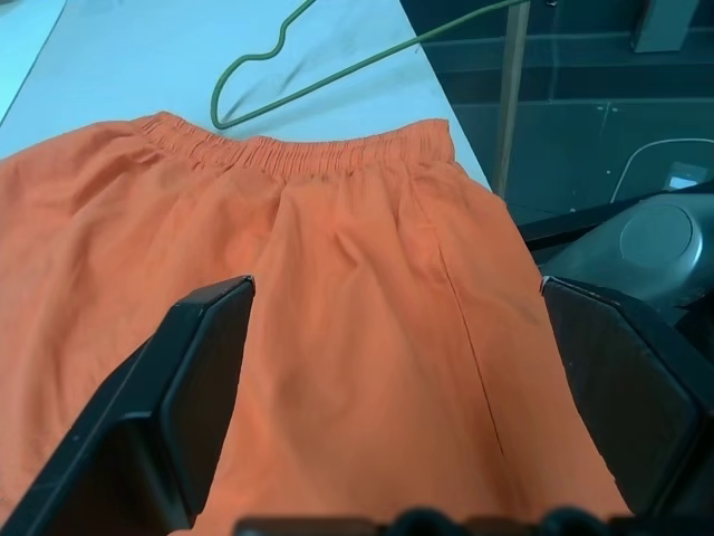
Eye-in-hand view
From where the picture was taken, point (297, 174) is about 279 mm away.
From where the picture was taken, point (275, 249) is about 231 mm away.
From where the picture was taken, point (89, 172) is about 296 mm away.
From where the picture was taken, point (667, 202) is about 353 mm away.
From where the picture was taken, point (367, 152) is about 272 mm away.
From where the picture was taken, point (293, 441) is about 174 mm away.
